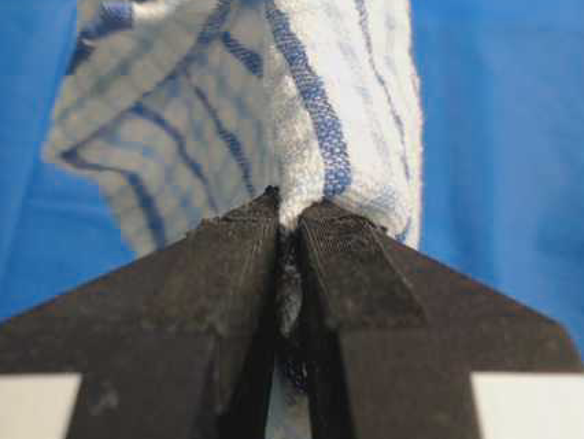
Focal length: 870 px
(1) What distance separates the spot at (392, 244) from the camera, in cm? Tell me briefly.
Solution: About 12 cm.
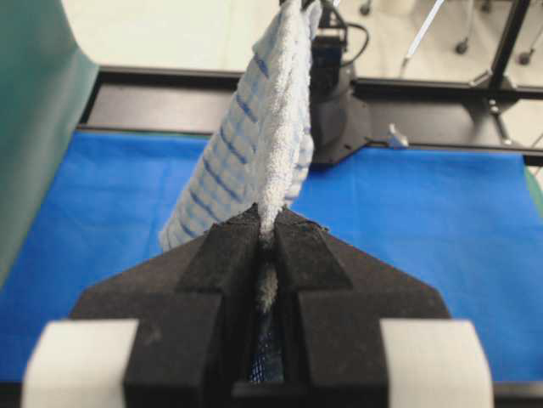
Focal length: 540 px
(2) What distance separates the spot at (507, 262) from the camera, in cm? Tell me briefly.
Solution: About 56 cm.
